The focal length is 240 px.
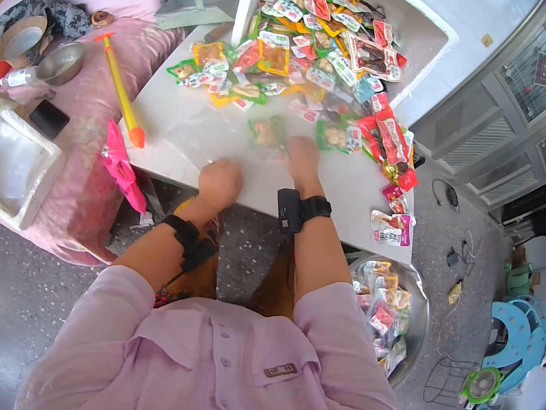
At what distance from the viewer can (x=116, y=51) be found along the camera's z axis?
0.523 metres

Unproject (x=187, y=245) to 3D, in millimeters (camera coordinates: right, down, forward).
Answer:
(-135, 65, 363)

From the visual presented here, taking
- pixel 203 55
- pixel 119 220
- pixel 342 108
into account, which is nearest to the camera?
pixel 203 55

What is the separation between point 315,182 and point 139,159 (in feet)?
1.140

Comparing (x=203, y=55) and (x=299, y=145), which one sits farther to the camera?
(x=203, y=55)

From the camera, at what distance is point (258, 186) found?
0.477 metres

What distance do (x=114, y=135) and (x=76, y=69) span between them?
37.8 centimetres

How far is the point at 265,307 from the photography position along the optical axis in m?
0.484

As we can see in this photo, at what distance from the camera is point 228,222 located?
0.920m

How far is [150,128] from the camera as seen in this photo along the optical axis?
1.490ft

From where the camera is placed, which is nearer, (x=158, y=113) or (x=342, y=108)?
(x=158, y=113)

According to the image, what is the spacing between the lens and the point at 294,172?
443 millimetres

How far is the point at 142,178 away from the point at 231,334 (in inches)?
18.19

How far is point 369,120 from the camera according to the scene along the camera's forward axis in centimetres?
60.2

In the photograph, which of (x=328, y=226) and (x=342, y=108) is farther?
(x=342, y=108)

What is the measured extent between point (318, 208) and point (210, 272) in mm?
255

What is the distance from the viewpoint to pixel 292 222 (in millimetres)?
377

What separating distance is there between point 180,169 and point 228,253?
1.608 ft

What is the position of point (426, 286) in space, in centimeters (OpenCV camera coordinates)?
(73.9, 37.8, 92.4)

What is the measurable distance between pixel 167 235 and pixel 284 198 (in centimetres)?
19.0

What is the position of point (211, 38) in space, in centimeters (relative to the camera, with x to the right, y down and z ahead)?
(-16.1, -49.1, 56.7)

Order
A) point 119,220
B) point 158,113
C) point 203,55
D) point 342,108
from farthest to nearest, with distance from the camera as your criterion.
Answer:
point 119,220 → point 342,108 → point 203,55 → point 158,113

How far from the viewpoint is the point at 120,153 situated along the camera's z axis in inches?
16.35
